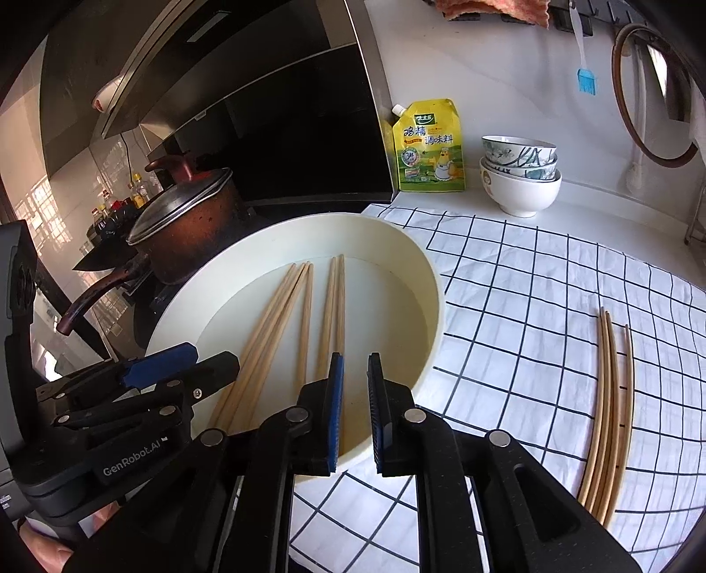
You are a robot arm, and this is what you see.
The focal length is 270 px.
Find how much deeper the white checked cloth at (508, 309) is than the round cream tray at (435, 282) in this image.
A: 3 centimetres
B: 6 centimetres
C: 2 centimetres
=> B
how much further is the yellow seasoning pouch at (430, 146) than the surface at (243, 401) from the cam
A: 34 centimetres
B: 11 centimetres
C: 20 centimetres
D: 60 centimetres
=> C
Need depth of the surface at (418, 450) from the camera.
A: 46 centimetres
B: 7 centimetres
C: 13 centimetres
D: 24 centimetres
=> B
